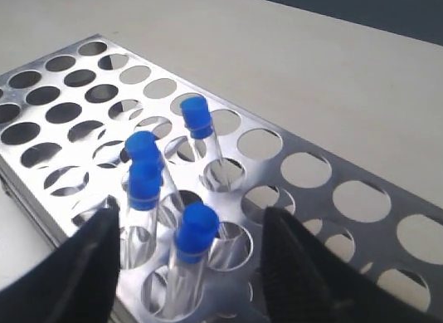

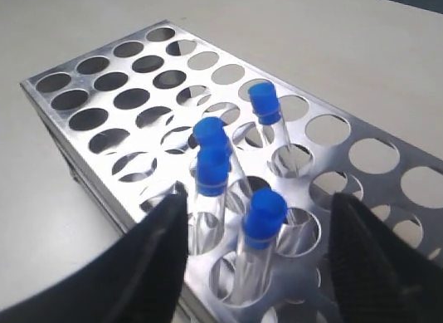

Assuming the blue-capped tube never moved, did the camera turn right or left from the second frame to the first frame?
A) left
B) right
B)
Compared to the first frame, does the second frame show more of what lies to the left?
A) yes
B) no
A)
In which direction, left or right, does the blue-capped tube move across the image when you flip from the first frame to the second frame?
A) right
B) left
A)
